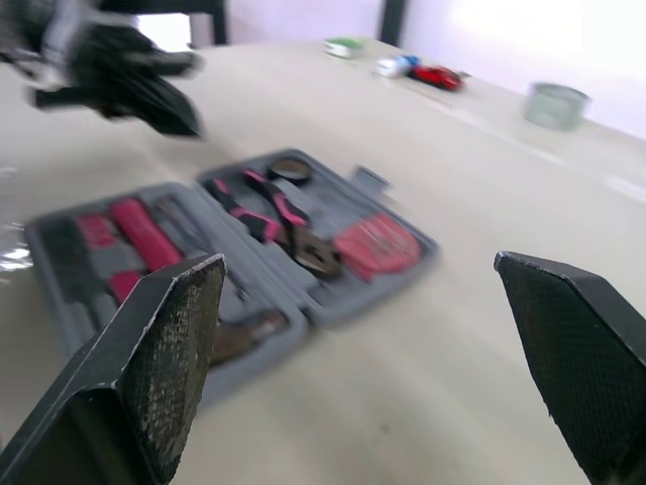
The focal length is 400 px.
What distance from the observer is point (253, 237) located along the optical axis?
29.5cm

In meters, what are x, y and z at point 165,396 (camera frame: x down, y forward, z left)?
(0.026, 0.066, 0.027)

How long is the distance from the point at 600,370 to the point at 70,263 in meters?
0.30

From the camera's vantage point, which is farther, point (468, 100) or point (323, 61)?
point (323, 61)

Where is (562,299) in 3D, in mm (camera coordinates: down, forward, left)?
(11, 73, -45)

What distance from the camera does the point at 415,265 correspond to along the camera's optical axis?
0.28 metres

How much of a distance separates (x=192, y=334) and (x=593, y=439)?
2.94 inches

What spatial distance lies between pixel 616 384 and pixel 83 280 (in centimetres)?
28.2

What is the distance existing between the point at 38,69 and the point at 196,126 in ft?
0.47

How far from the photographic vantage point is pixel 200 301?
3.30 inches

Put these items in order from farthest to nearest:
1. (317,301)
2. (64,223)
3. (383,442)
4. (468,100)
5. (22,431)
(468,100) > (64,223) > (317,301) > (383,442) > (22,431)

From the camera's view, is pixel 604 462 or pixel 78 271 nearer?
pixel 604 462

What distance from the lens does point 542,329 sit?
0.08 m

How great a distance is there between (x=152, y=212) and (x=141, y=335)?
29.0 centimetres

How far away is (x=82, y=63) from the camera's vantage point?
0.894ft

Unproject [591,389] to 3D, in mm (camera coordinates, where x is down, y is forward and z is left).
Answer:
(26, 66, -46)

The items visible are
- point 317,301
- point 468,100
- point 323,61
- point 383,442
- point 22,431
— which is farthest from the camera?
point 323,61

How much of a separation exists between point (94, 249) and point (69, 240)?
0.085ft

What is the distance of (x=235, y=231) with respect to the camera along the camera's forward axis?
29.6 centimetres

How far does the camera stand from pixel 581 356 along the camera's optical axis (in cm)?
6.8

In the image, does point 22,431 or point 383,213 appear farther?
point 383,213

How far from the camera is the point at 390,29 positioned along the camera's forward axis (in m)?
0.90

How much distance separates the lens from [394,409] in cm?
21.7
